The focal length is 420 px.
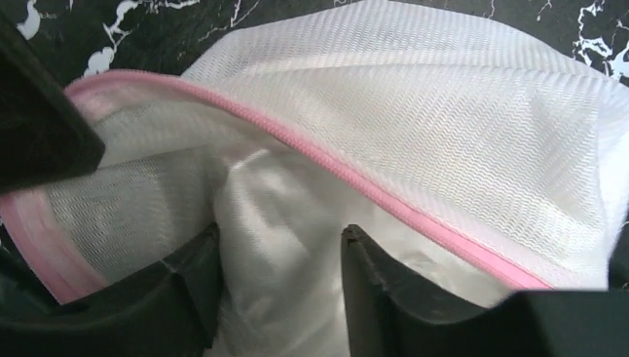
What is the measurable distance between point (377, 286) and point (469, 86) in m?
0.089

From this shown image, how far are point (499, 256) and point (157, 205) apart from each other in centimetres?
11.0

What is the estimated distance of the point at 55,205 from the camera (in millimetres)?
133

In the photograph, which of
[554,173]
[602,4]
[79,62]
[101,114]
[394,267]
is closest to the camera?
[394,267]

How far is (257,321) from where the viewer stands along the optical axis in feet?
0.464

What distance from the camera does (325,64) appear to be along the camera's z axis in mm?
144

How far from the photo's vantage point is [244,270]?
5.43 inches

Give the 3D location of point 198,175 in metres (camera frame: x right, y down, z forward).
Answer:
(-0.039, -0.001, 0.141)

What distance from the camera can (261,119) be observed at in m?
0.124

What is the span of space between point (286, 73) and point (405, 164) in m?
0.049

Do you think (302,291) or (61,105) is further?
(302,291)

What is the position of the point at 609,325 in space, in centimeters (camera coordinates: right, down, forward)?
(2.3, 1.1, 3.3)

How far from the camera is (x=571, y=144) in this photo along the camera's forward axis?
0.148 meters

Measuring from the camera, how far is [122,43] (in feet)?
0.613

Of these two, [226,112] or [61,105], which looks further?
[226,112]

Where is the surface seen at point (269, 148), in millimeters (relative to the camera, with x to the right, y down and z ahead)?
(-15, -10, 138)

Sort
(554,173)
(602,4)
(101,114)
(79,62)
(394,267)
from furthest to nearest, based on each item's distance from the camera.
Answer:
(602,4) > (79,62) > (554,173) > (101,114) > (394,267)

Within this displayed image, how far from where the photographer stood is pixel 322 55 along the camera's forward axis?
14.6 cm

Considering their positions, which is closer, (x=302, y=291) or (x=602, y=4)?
(x=302, y=291)

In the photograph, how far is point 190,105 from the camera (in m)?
0.127

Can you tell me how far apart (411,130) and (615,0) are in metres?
0.177

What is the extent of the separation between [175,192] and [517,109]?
0.399 ft

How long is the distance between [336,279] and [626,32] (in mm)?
215
